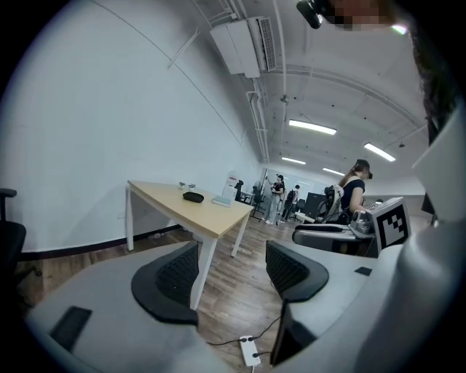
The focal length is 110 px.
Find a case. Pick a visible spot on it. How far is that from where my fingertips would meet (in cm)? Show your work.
Where the fingertips would meet: pixel (240, 237), depth ≈ 11.0 cm
Case: pixel (194, 196), depth ≈ 83.8 cm
Forward = object depth − fingertip depth = 83.8 − 11.0 = 72.8 cm
Right of the fingertips ≈ -31.8 cm
Down from the fingertips ≈ 2.4 cm
Distance = √(forward² + right² + down²) = √(72.8² + (-31.8)² + 2.4²) = 79.5 cm
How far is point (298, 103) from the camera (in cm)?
248.6
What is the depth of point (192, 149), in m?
1.583
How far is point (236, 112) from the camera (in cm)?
252.3
